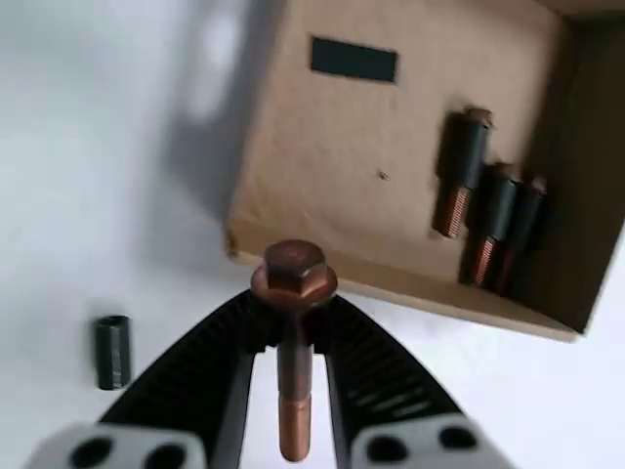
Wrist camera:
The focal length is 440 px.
i need the depth for the spot at <469, 205>
Measure in millimetres. Reply in plain English.
Answer:
About 272 millimetres.
Is the bolt near <293, 278> more distant from the camera than 60 millimetres? (Y/N)
Answer:
Y
Could you estimate how far the spot at <304, 236> is from the camera? Measure in millimetres. Reply in plain English.
Answer:
That's 252 millimetres.
